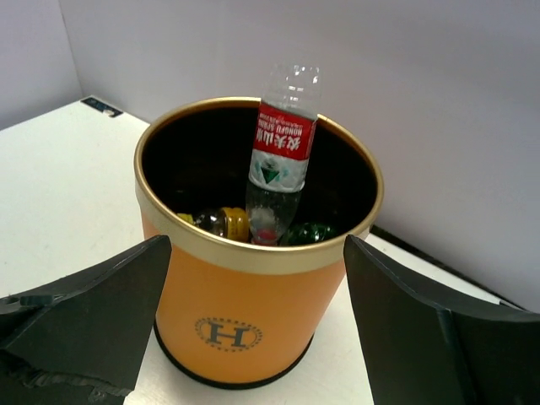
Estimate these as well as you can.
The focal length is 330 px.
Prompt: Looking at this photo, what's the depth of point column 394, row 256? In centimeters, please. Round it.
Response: 60cm

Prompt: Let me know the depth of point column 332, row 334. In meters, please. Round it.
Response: 0.47m

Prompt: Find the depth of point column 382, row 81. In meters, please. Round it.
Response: 0.50m

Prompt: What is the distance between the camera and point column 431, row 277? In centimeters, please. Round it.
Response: 58cm

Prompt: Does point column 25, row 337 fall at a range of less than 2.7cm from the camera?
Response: Nope

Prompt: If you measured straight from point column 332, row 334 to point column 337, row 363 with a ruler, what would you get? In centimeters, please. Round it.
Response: 4cm

